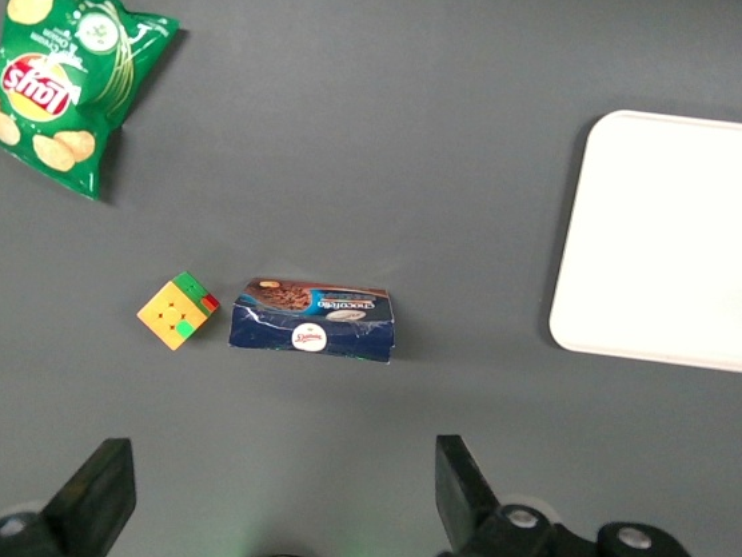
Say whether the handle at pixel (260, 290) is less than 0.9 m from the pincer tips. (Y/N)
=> I don't see any handle in this image.
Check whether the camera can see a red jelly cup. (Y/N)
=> N
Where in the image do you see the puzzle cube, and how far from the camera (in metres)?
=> (178, 310), 0.534 m
